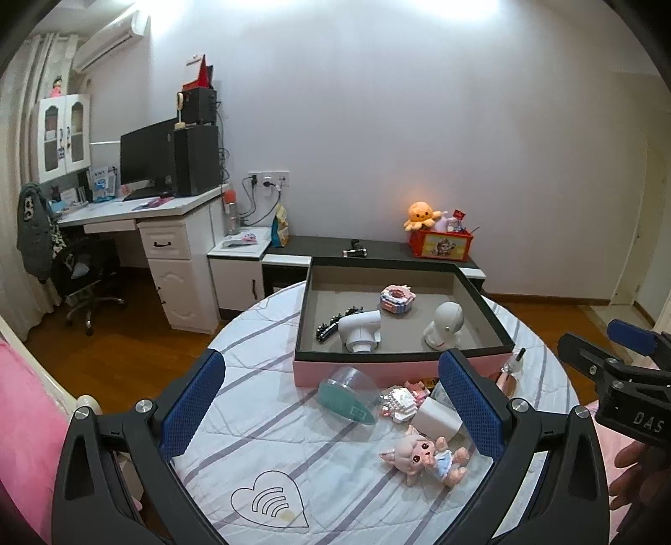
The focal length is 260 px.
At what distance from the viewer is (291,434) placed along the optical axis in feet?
0.749

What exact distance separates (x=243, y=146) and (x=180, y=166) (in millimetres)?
414

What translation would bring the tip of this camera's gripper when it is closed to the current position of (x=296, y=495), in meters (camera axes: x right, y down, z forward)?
(-0.029, 0.161, 0.037)

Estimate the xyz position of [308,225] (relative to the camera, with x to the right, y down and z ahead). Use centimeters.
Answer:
(-13.0, -30.7, 154.4)

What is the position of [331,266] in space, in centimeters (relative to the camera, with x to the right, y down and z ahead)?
(0.4, -1.7, 46.9)

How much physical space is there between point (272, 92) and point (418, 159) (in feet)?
3.024

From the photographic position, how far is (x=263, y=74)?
1.105 meters

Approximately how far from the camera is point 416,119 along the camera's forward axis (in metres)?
1.198

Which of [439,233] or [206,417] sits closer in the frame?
[206,417]

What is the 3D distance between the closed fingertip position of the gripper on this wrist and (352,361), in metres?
0.149

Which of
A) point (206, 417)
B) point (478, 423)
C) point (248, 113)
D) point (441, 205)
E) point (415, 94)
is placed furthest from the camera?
point (441, 205)

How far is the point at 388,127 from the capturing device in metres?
1.236

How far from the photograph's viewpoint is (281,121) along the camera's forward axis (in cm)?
125.0

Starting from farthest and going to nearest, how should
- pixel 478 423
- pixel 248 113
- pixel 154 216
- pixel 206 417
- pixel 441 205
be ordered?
pixel 441 205, pixel 248 113, pixel 154 216, pixel 206 417, pixel 478 423

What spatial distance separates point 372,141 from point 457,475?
146.2cm

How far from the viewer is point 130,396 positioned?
0.870m

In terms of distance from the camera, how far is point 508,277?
1610 millimetres

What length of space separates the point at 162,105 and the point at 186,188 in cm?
78.7

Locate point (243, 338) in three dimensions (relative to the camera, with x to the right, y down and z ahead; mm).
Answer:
(-123, 89, 351)

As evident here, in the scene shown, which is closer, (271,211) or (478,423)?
(478,423)

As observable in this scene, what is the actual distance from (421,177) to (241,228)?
1115 mm

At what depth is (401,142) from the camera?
1.271 m

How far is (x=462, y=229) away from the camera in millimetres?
1365

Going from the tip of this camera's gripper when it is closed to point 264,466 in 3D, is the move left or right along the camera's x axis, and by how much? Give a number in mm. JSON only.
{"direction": "left", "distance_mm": 61}

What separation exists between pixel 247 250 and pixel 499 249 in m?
1.622

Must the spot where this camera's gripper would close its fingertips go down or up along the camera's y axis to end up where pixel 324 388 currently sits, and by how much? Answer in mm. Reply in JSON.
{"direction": "down", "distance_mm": 78}
